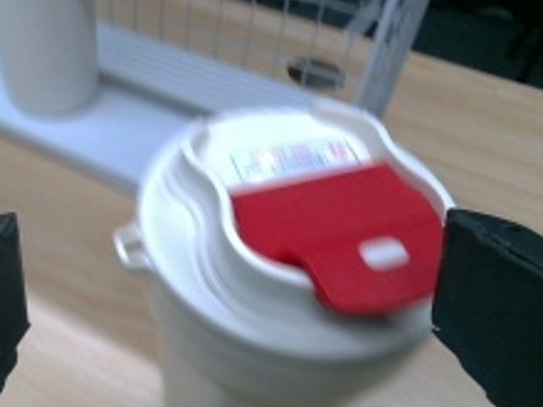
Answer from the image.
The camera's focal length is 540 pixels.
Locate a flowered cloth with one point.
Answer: not in the image
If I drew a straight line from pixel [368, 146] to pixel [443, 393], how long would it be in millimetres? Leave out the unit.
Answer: 166
